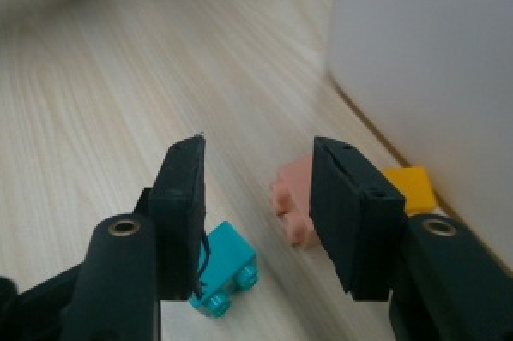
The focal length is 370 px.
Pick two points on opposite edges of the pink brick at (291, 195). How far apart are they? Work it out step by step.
Physical size: about 4.0 cm
Endpoints: (289, 163), (296, 247)
Size in pixels = sqrt((296 - 289)^2 + (247 - 163)^2) = 84 px
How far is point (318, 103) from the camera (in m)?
0.218
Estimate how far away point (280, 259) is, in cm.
17.5
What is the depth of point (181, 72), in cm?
24.0
